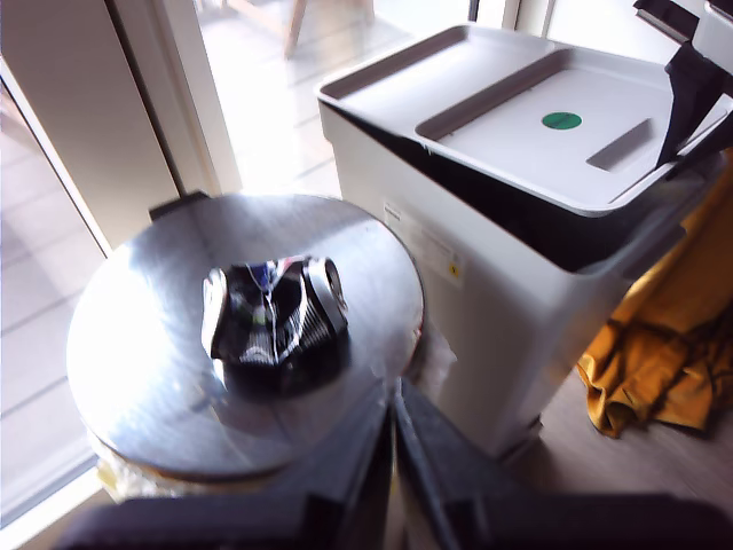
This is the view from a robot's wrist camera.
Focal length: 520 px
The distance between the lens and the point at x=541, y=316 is 46.5 cm.
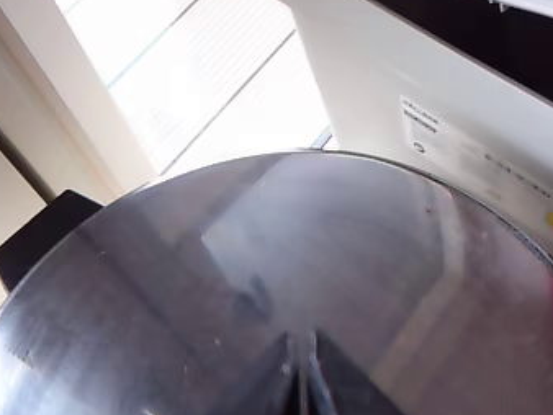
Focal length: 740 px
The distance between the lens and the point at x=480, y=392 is 28.7 cm.
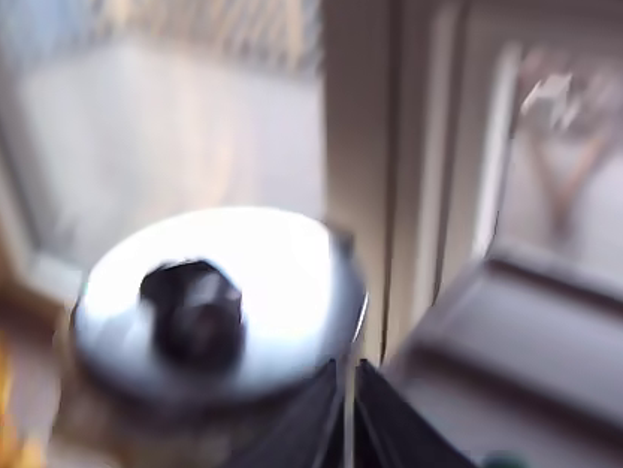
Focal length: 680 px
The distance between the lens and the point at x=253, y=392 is 60.5 cm.
